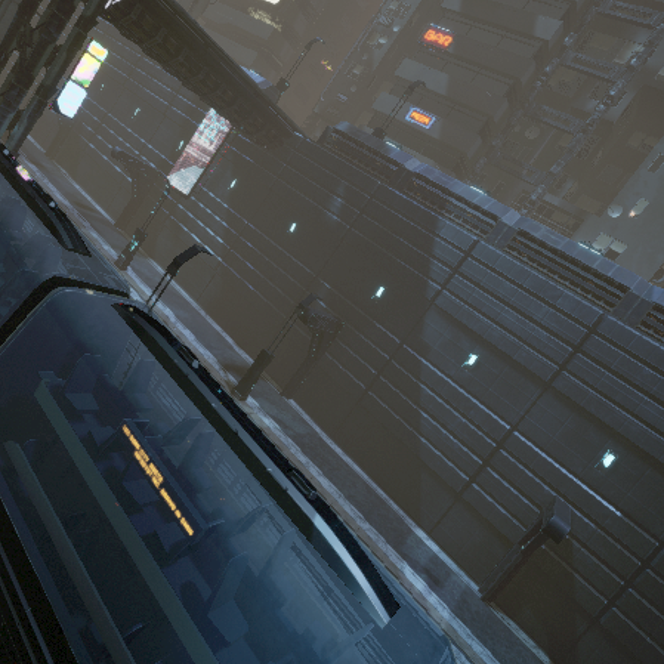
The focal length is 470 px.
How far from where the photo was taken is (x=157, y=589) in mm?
5998

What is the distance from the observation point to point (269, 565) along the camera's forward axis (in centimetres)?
704

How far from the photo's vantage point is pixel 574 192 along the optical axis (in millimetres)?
35972

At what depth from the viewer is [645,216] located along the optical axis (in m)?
30.3

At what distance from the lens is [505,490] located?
67.0 feet

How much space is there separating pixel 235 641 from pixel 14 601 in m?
3.36

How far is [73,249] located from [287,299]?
56.0 feet

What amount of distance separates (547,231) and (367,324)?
366 inches

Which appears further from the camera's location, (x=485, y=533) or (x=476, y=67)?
(x=476, y=67)

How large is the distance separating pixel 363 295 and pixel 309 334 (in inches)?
139

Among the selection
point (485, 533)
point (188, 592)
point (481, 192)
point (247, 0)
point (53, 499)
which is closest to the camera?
point (188, 592)

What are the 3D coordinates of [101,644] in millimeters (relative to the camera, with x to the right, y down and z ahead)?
(-3200, 4255, 6803)

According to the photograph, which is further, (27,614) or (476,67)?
(476,67)

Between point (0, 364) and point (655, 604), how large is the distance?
853 inches

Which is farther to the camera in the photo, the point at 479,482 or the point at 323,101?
the point at 323,101

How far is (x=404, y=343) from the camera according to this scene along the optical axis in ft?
76.2

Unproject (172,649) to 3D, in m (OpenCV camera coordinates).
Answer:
(-2.55, 4.96, 7.85)

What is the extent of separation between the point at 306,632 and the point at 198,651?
5.56ft

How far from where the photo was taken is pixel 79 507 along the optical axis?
29.0 feet

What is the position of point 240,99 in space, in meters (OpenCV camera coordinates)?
(-4.72, -11.93, 22.99)

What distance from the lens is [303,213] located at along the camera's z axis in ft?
86.1

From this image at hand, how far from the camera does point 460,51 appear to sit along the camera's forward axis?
110 ft

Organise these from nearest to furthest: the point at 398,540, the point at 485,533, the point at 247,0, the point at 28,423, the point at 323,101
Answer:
the point at 28,423, the point at 398,540, the point at 485,533, the point at 323,101, the point at 247,0
